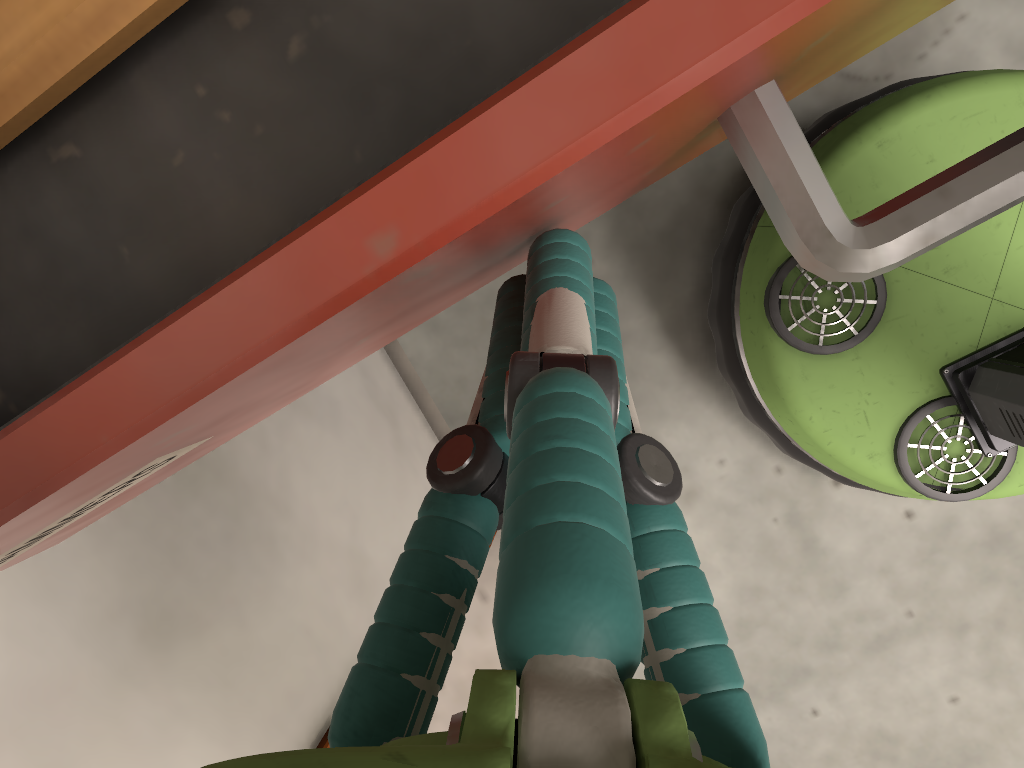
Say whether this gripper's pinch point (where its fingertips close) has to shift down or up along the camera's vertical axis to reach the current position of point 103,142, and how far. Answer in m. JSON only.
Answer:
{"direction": "up", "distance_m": 0.055}

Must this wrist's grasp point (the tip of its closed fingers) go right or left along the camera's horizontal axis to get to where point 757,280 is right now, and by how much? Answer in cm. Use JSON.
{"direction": "right", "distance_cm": 30.8}

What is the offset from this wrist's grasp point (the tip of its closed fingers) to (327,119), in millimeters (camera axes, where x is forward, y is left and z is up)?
(35, 61, 57)

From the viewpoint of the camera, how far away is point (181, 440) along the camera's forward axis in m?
0.130

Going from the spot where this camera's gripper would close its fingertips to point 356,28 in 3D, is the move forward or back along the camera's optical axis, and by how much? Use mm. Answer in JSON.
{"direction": "forward", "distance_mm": 30}

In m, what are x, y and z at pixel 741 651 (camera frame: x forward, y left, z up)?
(1.071, -0.414, -0.482)

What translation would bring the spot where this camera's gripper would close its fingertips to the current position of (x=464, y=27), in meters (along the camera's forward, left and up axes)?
(0.026, 0.022, 0.077)

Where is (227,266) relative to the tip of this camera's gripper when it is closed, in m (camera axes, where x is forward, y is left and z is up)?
(0.047, 0.094, 0.019)

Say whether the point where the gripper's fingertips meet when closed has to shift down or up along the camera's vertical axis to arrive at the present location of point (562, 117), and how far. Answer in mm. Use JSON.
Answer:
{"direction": "up", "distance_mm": 20}

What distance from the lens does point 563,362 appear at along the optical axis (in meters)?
0.087

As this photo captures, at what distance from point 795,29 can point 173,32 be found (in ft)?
0.550

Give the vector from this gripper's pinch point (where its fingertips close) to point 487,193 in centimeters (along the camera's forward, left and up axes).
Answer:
(-4.6, 1.3, 1.1)

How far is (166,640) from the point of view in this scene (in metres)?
0.428

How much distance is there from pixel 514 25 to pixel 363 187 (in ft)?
0.312

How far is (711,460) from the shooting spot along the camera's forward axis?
102.3 centimetres

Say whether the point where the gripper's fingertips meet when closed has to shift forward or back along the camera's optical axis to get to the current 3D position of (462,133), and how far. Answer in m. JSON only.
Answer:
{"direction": "back", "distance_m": 0.047}

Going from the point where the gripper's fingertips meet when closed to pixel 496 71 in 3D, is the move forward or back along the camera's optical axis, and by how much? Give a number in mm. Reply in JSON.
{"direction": "forward", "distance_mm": 27}

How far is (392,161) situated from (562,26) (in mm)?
87

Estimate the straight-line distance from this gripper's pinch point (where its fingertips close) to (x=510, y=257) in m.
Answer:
0.022

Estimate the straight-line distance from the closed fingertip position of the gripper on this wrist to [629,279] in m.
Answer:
0.899
